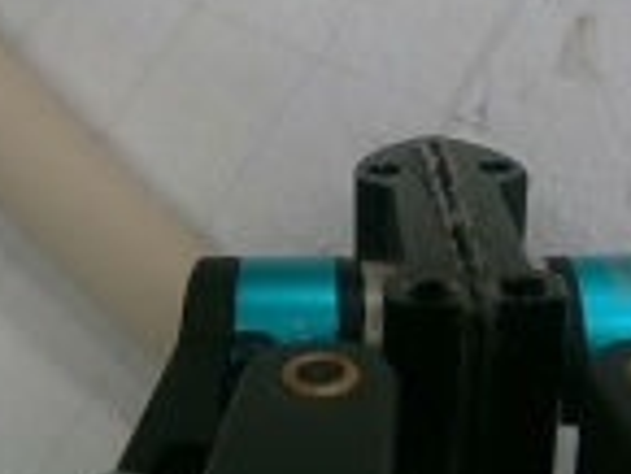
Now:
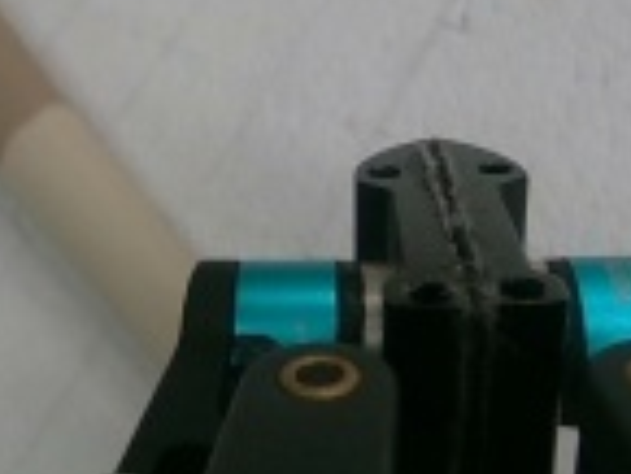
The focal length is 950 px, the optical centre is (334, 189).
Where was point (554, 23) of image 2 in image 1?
[600, 122]
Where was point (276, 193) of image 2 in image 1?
hidden
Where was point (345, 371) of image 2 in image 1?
on the gripper
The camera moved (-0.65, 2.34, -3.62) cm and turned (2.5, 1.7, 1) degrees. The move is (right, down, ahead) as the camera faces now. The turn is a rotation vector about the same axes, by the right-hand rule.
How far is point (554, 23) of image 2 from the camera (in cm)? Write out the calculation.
Match in image 1: (600, 122)
Lens distortion: small
Without the rotation = (600, 122) rotated by (-2.5, -1.7, -1) degrees = (568, 160)
Shift in y = 160 - 23 = 137 px
Pixels from centre = 160 - 189 = -29 px
Depth = (focal length * move down - pixels from centre * move ahead) / shift = (950 * 2.34 - (-29) * (-3.62)) / 137 = (2223 - 104.98) / 137 = 2118.02 / 137 = 15.5 cm
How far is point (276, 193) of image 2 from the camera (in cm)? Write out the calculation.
Match in image 1: hidden, so can't triangulate
Estimated depth: about 14.4 cm
